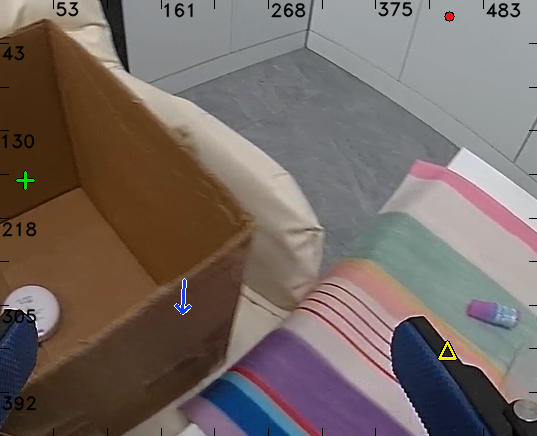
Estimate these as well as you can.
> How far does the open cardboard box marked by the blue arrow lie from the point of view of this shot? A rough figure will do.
21 centimeters
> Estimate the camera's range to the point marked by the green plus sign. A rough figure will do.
40 centimeters
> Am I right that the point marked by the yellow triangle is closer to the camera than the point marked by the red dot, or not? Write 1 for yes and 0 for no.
1
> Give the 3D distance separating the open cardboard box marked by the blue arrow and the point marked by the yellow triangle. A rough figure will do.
15 centimeters
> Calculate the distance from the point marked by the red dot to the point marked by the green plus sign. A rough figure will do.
116 centimeters
